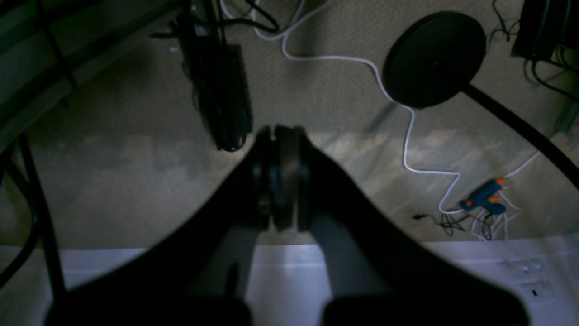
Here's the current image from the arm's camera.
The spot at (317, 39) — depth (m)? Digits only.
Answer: 0.302
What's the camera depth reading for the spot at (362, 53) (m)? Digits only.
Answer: 0.315
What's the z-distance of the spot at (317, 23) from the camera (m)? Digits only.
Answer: 0.290
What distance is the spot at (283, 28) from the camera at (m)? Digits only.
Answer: 0.292
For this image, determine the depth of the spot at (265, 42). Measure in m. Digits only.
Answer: 0.300
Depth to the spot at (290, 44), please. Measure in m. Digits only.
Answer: 0.303
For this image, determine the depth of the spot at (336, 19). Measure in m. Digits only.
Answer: 0.288
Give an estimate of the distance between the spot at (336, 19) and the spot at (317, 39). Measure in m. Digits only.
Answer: 0.030
